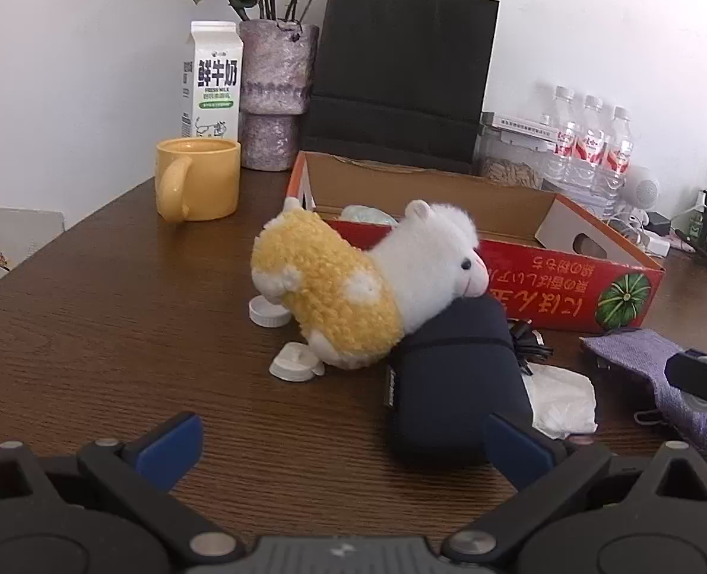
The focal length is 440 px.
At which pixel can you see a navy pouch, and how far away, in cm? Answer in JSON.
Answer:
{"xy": [454, 379], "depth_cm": 21.7}

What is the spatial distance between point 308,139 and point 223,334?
451 millimetres

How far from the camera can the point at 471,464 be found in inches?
8.21

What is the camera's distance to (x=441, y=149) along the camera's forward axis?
642 millimetres

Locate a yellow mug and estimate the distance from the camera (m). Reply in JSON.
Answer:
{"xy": [199, 186], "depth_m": 0.433}

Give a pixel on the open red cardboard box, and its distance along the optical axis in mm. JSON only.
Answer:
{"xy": [573, 284], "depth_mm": 323}

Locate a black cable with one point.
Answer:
(528, 340)

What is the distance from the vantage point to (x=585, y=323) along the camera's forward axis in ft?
1.129

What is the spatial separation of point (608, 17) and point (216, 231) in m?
0.775

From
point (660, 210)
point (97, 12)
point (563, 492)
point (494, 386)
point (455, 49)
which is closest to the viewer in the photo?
point (563, 492)

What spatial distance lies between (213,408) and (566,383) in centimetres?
22.0

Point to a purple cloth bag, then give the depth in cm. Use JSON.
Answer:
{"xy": [638, 349], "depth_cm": 27.9}

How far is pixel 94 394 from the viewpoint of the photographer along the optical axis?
212 mm

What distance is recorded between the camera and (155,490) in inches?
2.75

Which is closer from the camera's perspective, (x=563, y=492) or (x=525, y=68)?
(x=563, y=492)

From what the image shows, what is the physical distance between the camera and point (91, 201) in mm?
821

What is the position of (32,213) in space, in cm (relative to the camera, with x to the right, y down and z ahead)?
(-75.4, -18.2, 83.6)

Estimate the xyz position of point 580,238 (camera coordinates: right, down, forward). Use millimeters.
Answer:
(261, -58, 460)

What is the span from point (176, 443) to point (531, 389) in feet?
0.711

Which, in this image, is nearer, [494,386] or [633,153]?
[494,386]

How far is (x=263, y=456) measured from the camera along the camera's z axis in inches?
7.83

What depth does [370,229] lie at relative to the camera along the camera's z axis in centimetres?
28.7
